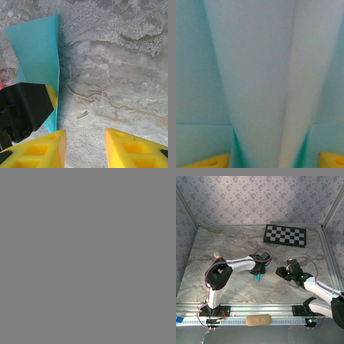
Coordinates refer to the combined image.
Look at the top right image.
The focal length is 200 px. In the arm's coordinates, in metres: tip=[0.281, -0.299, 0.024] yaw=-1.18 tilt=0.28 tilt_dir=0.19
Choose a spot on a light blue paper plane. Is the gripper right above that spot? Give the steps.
Light blue paper plane: at (260, 58)
Spot straight below the gripper: (275, 163)
Offset right in the picture: about -0.006 m
Offset up in the picture: about 0.049 m
Picture right, in the arm's axes = (cos(yaw), sin(yaw)) = (cos(-1.18), sin(-1.18)) = (0.381, -0.925)
Picture up, in the arm's axes = (-sin(yaw), cos(yaw)) = (0.925, 0.381)
Move = offset right * picture right + offset up * picture up = -0.006 * (0.381, -0.925) + 0.049 * (0.925, 0.381) = (0.043, 0.024) m
Goal = tip + move = (0.281, -0.299) + (0.043, 0.024) = (0.324, -0.275) m
Distance to move = sqrt(0.043^2 + 0.024^2) = 0.049 m
Lined up (within 0.02 m)? 0.049 >= 0.02, so no
